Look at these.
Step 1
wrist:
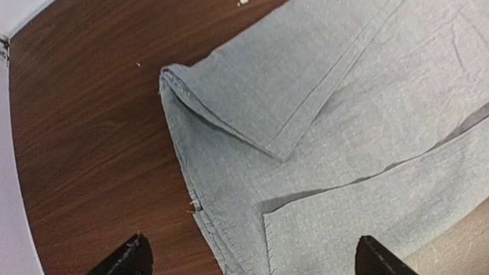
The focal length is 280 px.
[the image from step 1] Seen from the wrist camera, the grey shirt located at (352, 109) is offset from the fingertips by 8.4 centimeters right.
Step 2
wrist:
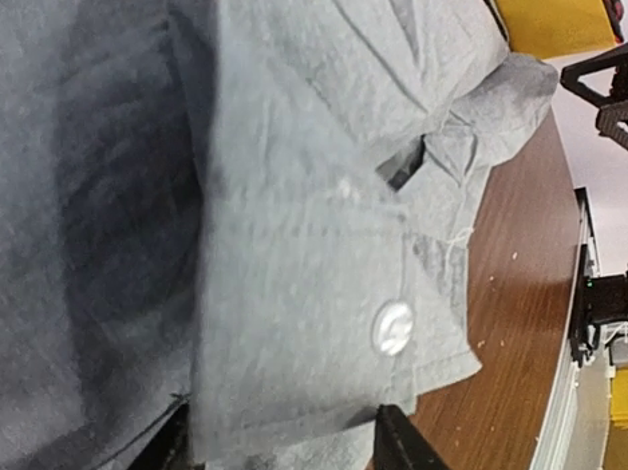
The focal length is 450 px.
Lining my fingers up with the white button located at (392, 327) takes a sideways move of 2.5 centimeters right.
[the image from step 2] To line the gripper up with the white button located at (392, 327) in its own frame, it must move 1.2 centimeters up.
